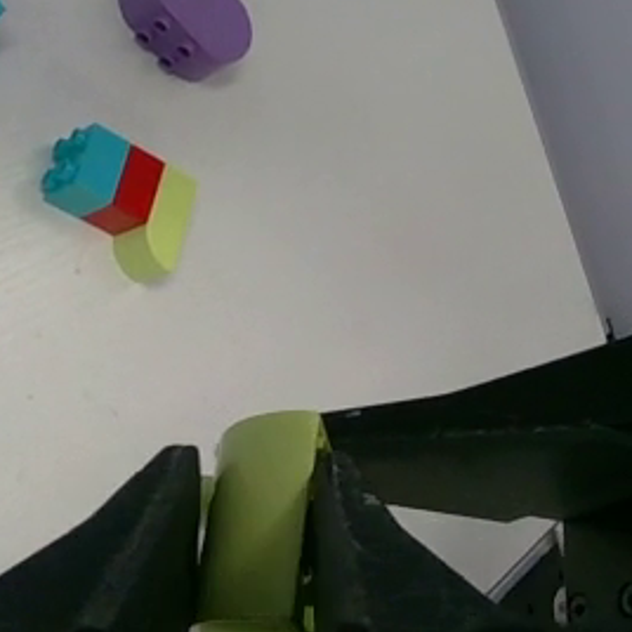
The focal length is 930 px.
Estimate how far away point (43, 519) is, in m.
0.401
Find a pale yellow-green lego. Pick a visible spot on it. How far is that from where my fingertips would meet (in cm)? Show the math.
Where the fingertips would meet: pixel (251, 468), depth ≈ 14.9 cm
Pale yellow-green lego: pixel (145, 253), depth ≈ 41.7 cm
Ahead = object depth - fingertip depth = 41.7 - 14.9 = 26.8 cm
Right of the fingertips ≈ -5.8 cm
Down from the fingertips ≈ -6.7 cm
Straight-line distance = √(ahead² + right² + down²) = √(26.8² + (-5.8)² + (-6.7)²) = 28.2 cm
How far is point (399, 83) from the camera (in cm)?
57.2
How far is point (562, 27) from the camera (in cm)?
67.2
